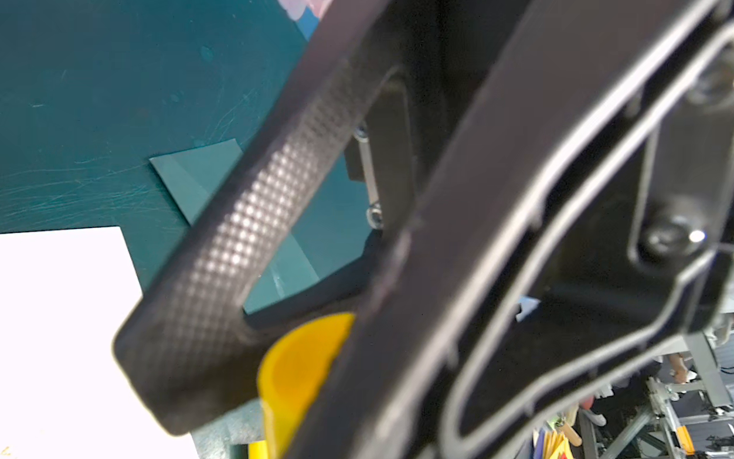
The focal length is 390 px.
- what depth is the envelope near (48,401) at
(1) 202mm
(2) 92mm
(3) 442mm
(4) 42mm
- (1)
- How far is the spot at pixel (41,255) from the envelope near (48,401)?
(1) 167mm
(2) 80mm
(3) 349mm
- (2)
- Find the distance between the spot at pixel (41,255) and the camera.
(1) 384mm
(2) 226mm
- (2)
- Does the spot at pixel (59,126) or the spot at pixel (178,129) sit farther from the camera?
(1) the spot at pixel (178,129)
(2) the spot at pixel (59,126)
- (1)
